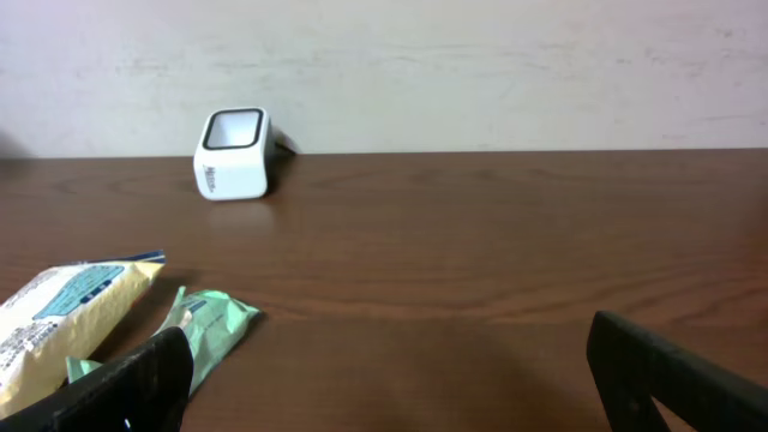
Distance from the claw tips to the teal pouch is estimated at 23.3 centimetres.
